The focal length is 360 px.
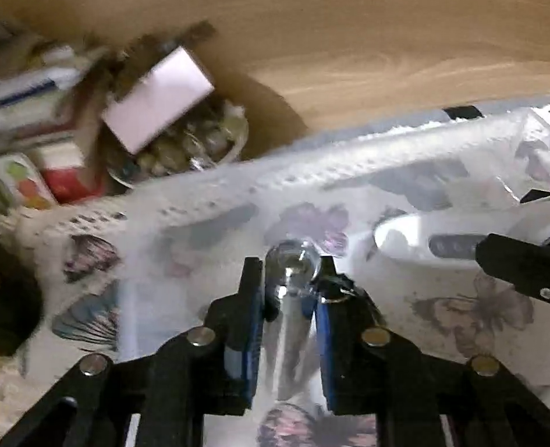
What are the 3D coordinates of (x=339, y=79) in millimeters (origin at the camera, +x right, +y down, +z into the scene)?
(58, -130, 302)

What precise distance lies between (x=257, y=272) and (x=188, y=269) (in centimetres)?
12.2

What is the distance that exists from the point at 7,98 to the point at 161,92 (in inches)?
3.87

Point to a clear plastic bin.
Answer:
[408,151]

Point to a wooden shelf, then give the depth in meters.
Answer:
(379, 6), 0.253 meters

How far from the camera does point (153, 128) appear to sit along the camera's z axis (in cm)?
21.7

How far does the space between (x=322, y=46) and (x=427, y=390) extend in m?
0.281

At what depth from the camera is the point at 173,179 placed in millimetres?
171

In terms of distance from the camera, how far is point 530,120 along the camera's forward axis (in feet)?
0.610

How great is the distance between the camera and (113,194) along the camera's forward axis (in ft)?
0.749

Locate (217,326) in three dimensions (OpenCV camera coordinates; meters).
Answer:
(-0.014, 0.026, 0.086)

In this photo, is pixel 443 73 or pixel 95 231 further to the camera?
pixel 443 73

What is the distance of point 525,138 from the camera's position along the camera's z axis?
27.5cm

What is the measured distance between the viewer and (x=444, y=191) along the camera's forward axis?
0.246 metres

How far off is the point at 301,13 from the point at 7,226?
0.268 m

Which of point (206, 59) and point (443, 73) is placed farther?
point (443, 73)

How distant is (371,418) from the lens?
0.506 ft

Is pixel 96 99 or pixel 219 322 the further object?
pixel 96 99

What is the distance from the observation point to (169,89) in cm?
20.5
